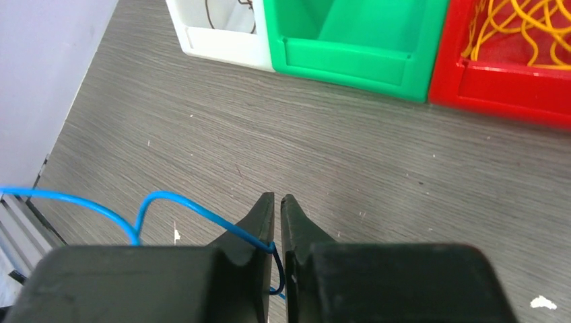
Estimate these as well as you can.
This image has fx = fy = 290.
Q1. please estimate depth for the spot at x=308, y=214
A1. 22.9 centimetres

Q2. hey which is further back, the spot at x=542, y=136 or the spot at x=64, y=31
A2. the spot at x=64, y=31

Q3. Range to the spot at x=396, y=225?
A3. 19.7 centimetres

